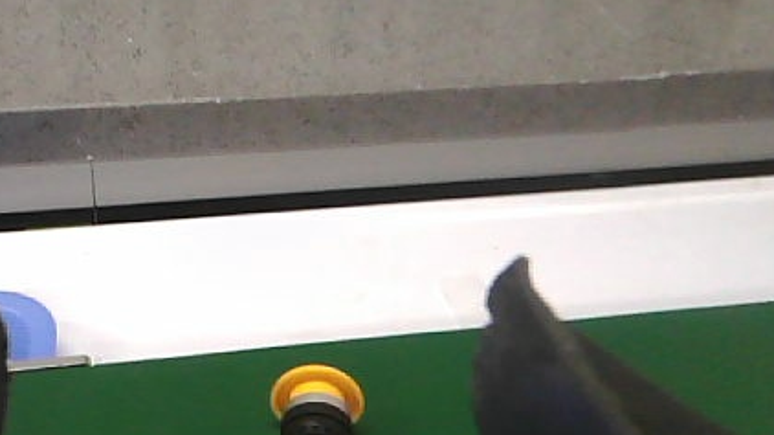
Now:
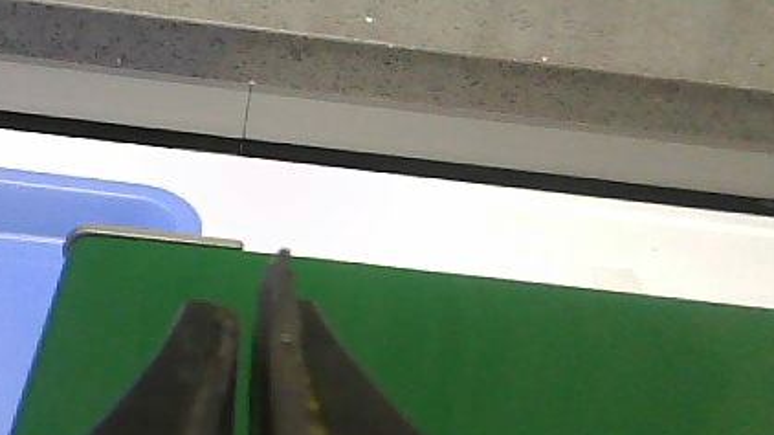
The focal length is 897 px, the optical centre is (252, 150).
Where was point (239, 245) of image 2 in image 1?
[85, 360]
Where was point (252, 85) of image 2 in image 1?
[90, 160]
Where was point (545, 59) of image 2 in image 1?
[367, 88]
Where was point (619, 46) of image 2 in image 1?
[436, 58]
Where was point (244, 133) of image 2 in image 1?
[96, 201]
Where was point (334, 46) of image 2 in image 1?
[163, 111]
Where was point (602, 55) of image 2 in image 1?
[421, 72]
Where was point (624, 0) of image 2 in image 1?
[440, 1]
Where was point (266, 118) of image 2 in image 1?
[112, 185]
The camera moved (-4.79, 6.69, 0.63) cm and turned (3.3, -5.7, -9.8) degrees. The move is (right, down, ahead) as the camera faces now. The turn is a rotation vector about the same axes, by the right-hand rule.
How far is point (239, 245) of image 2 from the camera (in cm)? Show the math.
Same point in image 1: (85, 360)
Lens distortion: small
Without the rotation = (85, 360) rotated by (-3.3, 5.7, 9.8) degrees = (136, 387)
Disparity in y = 387 - 245 = 142 px
Pixels from centre = 387 - 150 = 237 px
Depth = (focal length * move down - pixels from centre * move ahead) / disparity = (897 * 6.69 - 237 * 0.63) / 142 = (6000.93 - 149.31) / 142 = 5851.62 / 142 = 41.2 cm
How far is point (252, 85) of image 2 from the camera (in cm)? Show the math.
Same point in image 1: (90, 160)
Lens distortion: small
Without the rotation = (90, 160) rotated by (-3.3, 5.7, 9.8) degrees = (177, 191)
Disparity in y = 191 - 85 = 106 px
Pixels from centre = 191 - 150 = 41 px
Depth = (focal length * move down - pixels from centre * move ahead) / disparity = (897 * 6.69 - 41 * 0.63) / 106 = (6000.93 - 25.83) / 106 = 5975.1 / 106 = 56.4 cm
